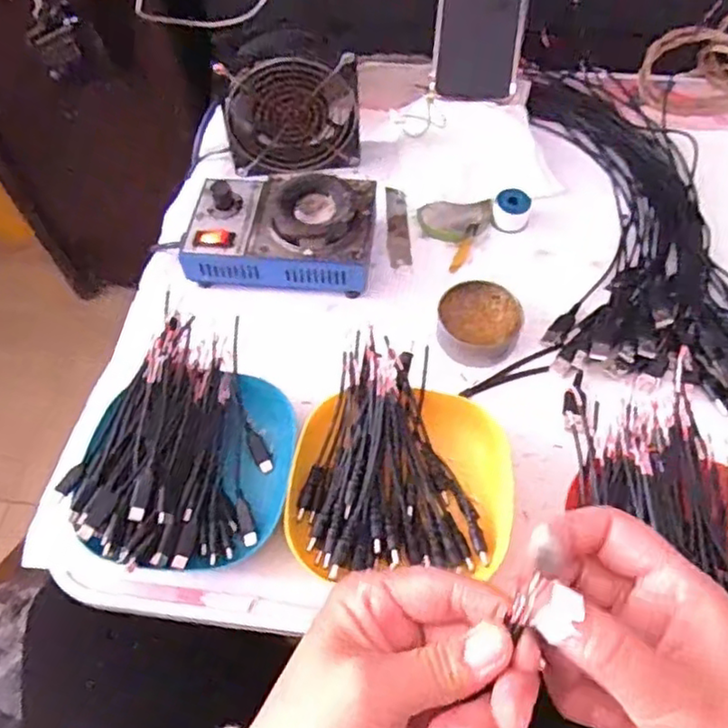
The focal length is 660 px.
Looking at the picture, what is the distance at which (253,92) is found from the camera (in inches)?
21.84

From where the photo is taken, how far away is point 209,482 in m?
0.431

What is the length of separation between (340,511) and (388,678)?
17.9 centimetres

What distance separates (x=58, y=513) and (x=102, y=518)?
34 mm

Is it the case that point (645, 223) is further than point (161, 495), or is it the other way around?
point (645, 223)

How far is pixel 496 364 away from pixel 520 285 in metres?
0.080

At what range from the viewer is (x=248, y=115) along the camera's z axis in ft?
1.864

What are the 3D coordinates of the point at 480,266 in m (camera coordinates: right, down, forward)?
(0.098, -0.082, 0.551)

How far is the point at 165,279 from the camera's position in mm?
567

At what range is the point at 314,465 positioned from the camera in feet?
1.416

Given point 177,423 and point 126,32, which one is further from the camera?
point 126,32

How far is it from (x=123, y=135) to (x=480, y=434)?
0.638 m

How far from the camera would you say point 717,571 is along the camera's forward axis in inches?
15.47

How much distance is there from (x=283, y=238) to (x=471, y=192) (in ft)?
0.598

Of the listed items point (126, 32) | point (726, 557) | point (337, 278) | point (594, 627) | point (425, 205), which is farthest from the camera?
point (126, 32)

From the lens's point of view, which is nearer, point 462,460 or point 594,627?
point 594,627

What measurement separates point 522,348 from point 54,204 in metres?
0.753

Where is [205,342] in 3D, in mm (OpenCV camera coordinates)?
(-114, -15, 475)

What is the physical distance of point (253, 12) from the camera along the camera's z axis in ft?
2.240

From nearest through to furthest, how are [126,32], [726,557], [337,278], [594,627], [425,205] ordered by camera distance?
[594,627], [726,557], [337,278], [425,205], [126,32]

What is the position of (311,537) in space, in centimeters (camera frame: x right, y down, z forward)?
(-3.2, 10.7, 40.4)

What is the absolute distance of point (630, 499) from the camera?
1.297 ft

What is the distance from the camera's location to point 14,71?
79.6 cm
